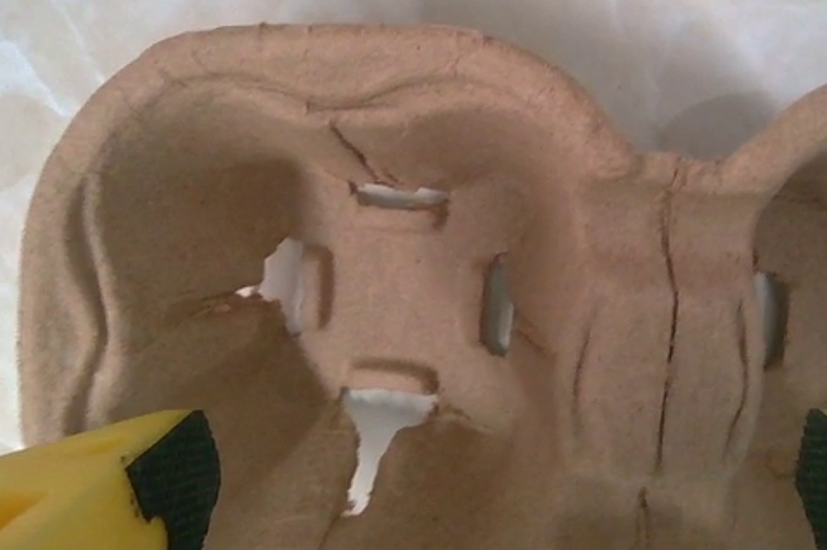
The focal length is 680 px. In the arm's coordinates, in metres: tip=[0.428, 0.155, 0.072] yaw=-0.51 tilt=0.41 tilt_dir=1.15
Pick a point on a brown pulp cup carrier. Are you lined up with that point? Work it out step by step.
Brown pulp cup carrier: at (615, 450)
Going straight down, the gripper lands at: (516, 355)
Gap right in the image ≈ 0.016 m
Gap up in the image ≈ -0.007 m
Image right, in the arm's axes = (cos(yaw), sin(yaw)) = (cos(-0.51), sin(-0.51)) = (0.873, -0.488)
Image up, in the arm's axes = (-sin(yaw), cos(yaw)) = (0.488, 0.873)
Move = gap right × image right + gap up × image up = 0.016 × (0.873, -0.488) + (-0.007) × (0.488, 0.873) = (0.011, -0.014) m
New position = tip + move = (0.428, 0.155) + (0.011, -0.014) = (0.439, 0.141) m
Length of the move = √(0.011² + (-0.014)²) = 0.018 m
Lined up (within 0.02 m)? 0.018 < 0.02, so yes
